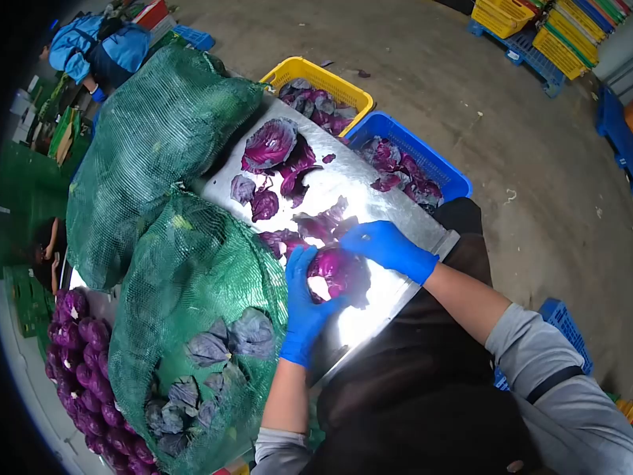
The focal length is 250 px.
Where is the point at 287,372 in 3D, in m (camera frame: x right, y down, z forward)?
(-0.053, 0.207, 0.336)

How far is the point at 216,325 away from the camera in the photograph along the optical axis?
508mm

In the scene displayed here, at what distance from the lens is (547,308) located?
1108mm

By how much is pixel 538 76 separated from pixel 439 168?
6.809 feet

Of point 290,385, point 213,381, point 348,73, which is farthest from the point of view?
point 348,73

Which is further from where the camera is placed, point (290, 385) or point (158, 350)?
point (158, 350)

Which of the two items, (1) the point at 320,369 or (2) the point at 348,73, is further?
(2) the point at 348,73

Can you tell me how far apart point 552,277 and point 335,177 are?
193.2 centimetres

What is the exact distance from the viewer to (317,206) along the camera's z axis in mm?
501

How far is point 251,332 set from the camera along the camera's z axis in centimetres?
50.1

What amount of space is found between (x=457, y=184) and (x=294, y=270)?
1.017 metres

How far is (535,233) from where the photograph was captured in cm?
120.0

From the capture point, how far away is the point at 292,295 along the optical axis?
0.384m

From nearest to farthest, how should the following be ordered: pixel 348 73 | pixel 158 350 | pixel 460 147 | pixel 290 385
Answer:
1. pixel 290 385
2. pixel 158 350
3. pixel 460 147
4. pixel 348 73

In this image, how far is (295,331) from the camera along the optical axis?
1.176ft

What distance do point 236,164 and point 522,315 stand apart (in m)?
0.634

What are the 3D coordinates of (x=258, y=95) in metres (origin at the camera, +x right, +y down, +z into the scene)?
(-0.149, -0.327, 0.490)

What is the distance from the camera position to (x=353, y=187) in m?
0.494

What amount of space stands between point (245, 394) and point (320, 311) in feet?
0.850

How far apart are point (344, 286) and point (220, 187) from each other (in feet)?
1.251

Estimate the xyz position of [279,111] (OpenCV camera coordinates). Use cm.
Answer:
(-10.2, -30.9, 54.5)

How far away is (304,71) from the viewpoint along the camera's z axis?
4.036 feet

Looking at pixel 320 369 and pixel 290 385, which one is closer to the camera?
pixel 290 385
